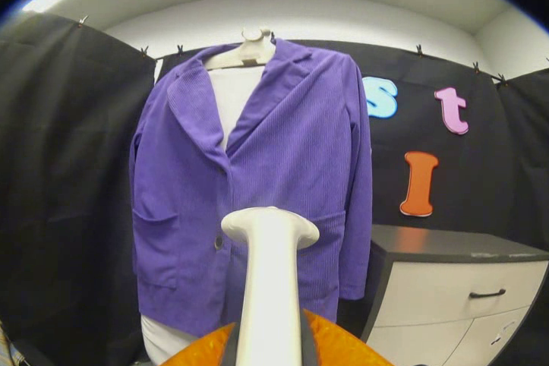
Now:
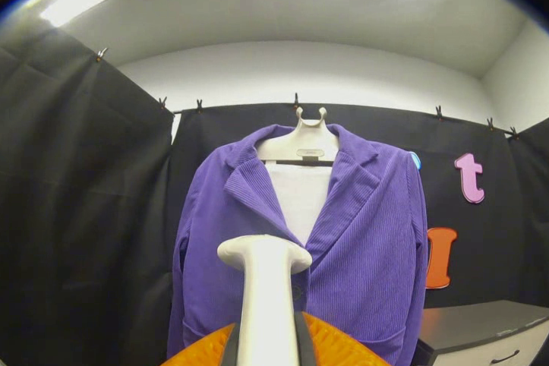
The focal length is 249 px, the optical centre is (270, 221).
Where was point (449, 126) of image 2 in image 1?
[431, 63]
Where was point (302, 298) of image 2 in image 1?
[228, 170]
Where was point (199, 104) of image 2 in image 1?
[180, 49]
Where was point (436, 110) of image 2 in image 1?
[416, 48]
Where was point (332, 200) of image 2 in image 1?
[262, 87]
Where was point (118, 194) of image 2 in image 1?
[101, 132]
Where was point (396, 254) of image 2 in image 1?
[326, 131]
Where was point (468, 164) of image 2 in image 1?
[450, 97]
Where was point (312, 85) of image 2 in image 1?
[291, 27]
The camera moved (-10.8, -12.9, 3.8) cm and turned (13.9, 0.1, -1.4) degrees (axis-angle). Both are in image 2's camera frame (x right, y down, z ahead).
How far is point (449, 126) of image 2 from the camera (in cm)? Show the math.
Same point in image 1: (431, 63)
Lens distortion: too large to triangulate
Depth by eye ~ 103.9 cm
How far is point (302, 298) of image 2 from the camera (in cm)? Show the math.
Same point in image 1: (228, 170)
Lens distortion: too large to triangulate
Depth by eye ~ 34.2 cm
